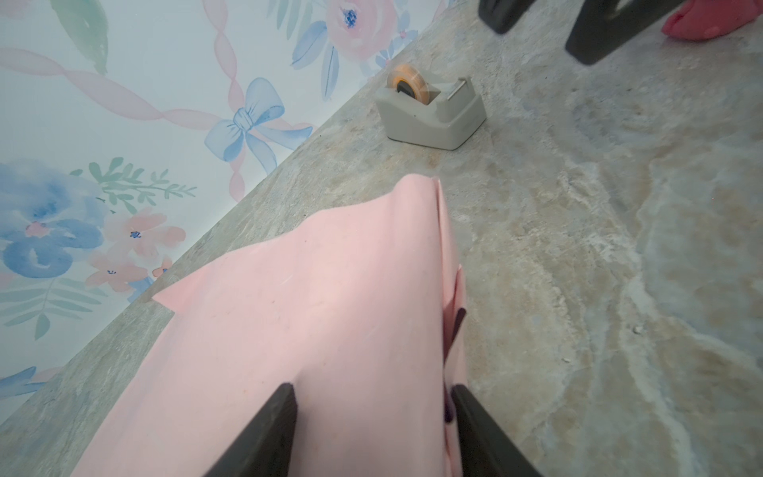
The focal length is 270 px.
Q1. What would a ruler say the grey tape dispenser is, lengthwise?
(1) 0.267 m
(2) 0.179 m
(3) 0.120 m
A1. 3

Q2. Could you estimate how far the grey tape dispenser is from the camera?
(1) 0.255 m
(2) 0.367 m
A2. 1

